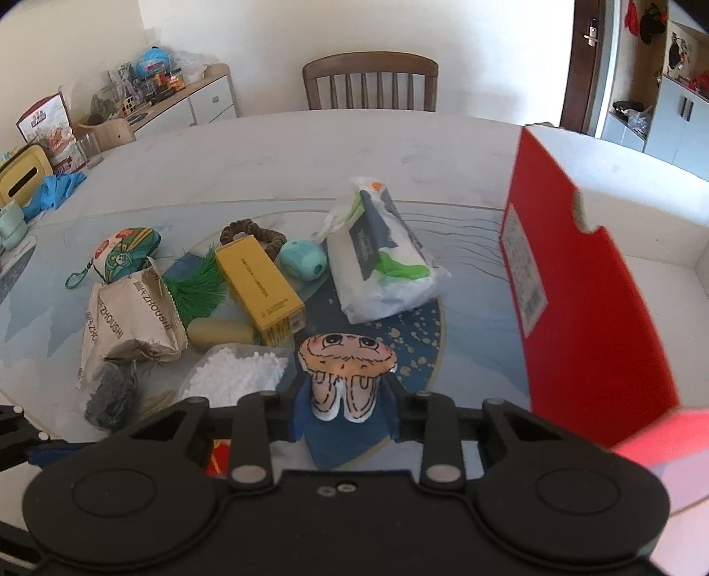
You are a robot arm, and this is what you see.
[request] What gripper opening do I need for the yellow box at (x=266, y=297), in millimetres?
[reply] 32mm
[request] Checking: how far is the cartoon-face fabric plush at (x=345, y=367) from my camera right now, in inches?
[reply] 5.0in
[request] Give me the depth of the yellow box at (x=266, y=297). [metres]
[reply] 0.201m
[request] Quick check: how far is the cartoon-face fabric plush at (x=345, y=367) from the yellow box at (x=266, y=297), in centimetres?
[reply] 9.3cm
